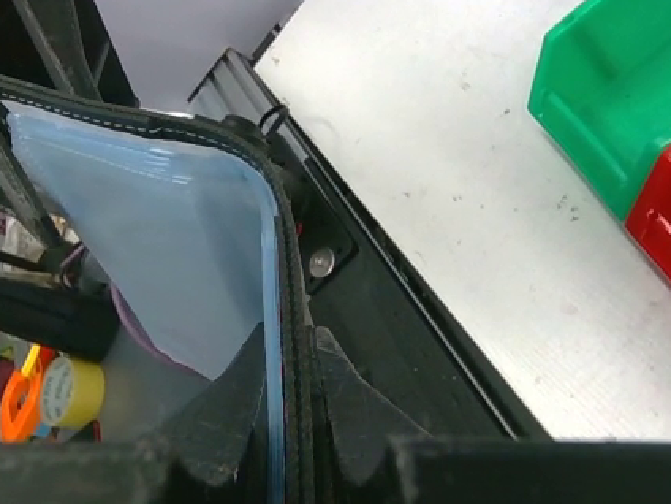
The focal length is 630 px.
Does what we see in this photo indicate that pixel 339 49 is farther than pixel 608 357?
Yes

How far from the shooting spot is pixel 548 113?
1.471 feet

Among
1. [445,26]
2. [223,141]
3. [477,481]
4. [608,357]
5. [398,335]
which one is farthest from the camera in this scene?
[445,26]

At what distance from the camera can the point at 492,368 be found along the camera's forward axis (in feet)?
1.526

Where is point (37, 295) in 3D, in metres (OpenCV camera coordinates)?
(-0.366, 0.053, 0.744)

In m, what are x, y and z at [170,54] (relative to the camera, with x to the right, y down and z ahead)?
(-0.213, -0.254, 0.793)

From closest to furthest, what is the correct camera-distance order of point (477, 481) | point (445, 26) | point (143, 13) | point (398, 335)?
point (477, 481) < point (398, 335) < point (445, 26) < point (143, 13)

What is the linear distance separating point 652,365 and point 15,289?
66.9cm

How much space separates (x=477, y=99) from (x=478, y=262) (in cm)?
14.7

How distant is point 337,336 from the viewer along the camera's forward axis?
55.8cm

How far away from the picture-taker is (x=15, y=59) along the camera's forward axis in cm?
19.4

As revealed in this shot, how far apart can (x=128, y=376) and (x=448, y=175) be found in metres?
0.460

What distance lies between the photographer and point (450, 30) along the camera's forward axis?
582 mm

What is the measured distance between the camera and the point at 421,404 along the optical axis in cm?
48.8

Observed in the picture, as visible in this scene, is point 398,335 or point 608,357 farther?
point 398,335

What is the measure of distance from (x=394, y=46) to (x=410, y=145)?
0.118 meters

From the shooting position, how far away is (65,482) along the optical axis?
3.1cm

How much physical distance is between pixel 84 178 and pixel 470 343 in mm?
391

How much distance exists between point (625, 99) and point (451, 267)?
175 mm

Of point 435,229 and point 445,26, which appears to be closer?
point 435,229

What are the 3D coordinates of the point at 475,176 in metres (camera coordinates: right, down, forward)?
(0.114, -0.062, 0.518)

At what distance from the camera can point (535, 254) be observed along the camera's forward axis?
0.465 m

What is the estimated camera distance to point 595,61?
17.22 inches
